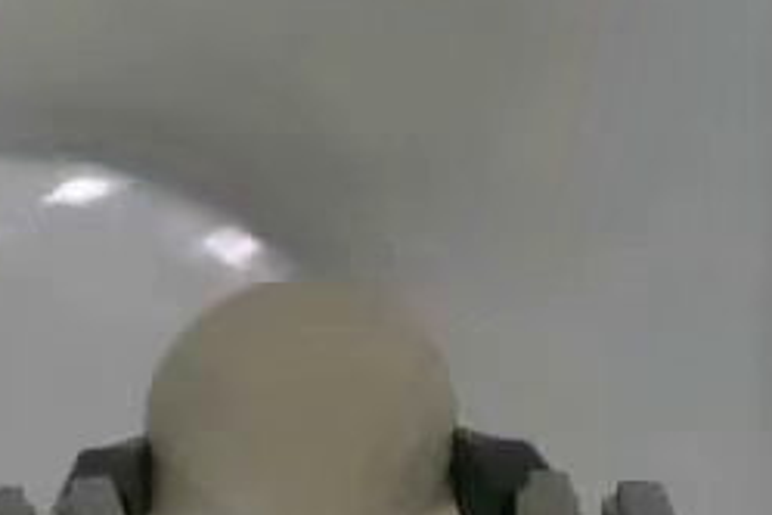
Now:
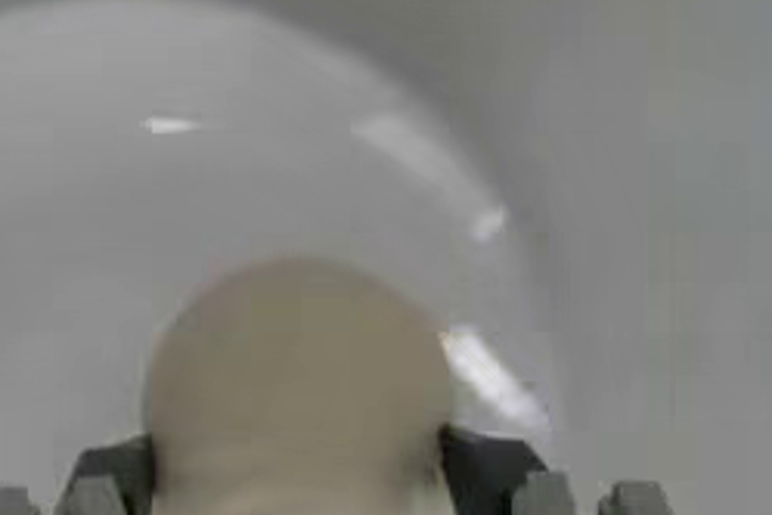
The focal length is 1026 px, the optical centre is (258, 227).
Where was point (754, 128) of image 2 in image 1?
[641, 294]
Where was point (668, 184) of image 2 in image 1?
[550, 350]
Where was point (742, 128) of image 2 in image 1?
[629, 294]
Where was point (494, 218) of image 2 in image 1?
hidden
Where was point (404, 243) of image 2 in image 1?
hidden
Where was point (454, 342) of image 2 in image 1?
hidden
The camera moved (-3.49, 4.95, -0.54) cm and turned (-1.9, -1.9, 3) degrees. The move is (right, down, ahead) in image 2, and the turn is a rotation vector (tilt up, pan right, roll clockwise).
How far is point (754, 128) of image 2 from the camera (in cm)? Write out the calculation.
Match in image 1: (641, 294)
Lens distortion: small
Corrected for the turn = (641, 294) rotated by (1.9, 1.9, -3) degrees = (682, 239)
Parallax in y = 239 - 128 = 111 px
Pixels from centre = 239 - 227 = 12 px
Depth = (focal length * move down - pixels from centre * move ahead) / parallax = (1026 * 4.95 - 12 * (-0.54)) / 111 = (5078.7 - (-6.48)) / 111 = 5085.18 / 111 = 45.8 cm
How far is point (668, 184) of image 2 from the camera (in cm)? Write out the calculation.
Match in image 1: (550, 350)
Lens distortion: small
Corrected for the turn = (550, 350) rotated by (1.9, 1.9, -3) degrees = (591, 300)
Parallax in y = 300 - 184 = 116 px
Pixels from centre = 300 - 227 = 73 px
Depth = (focal length * move down - pixels from centre * move ahead) / parallax = (1026 * 4.95 - 73 * (-0.54)) / 116 = (5078.7 - (-39.42)) / 116 = 5118.12 / 116 = 44.1 cm
